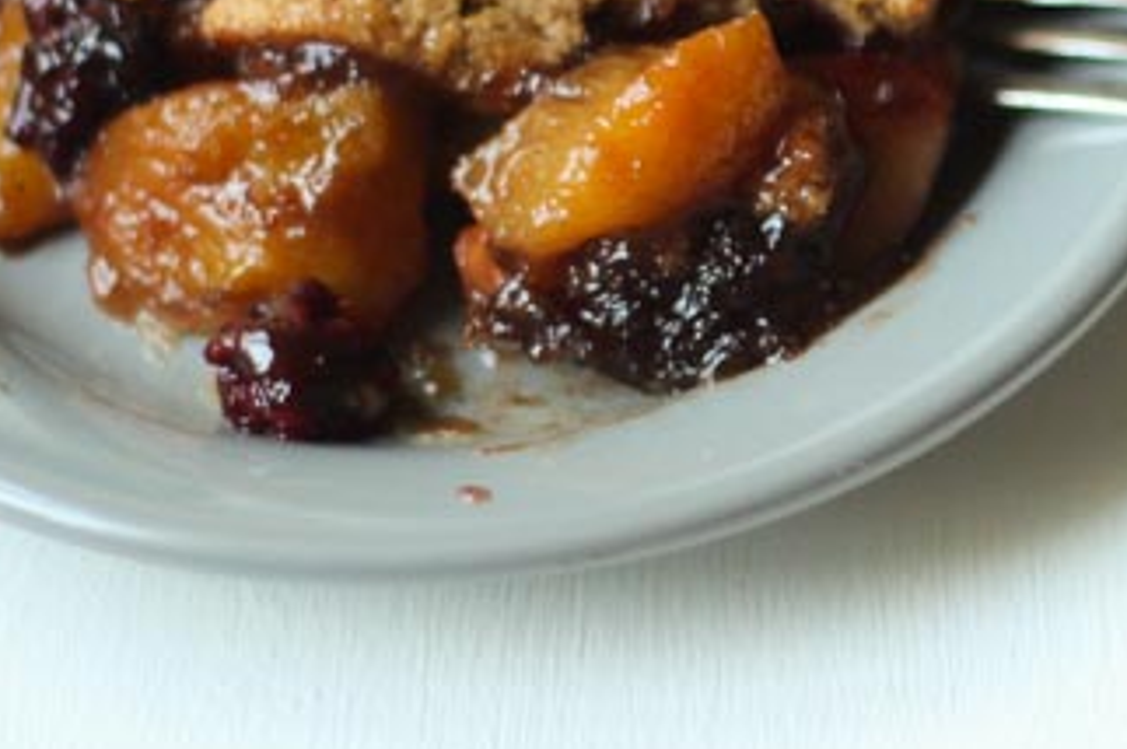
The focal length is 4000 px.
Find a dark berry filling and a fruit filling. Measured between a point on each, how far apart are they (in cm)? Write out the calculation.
Dark berry filling: at (691, 274), depth ≈ 40.6 cm
Fruit filling: at (355, 190), depth ≈ 41.1 cm
Difference in the image plane ≈ 3.6 cm
Depth difference = 41.1 - 40.6 = 0.5 cm
Distance = √(difference in the image plane² + depth difference²) = √(3.6² + 0.5²) = 3.6 cm
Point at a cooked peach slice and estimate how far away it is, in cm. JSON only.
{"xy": [257, 201], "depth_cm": 41.0}
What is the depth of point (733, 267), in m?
0.406
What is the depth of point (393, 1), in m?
0.419
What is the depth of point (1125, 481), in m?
0.413
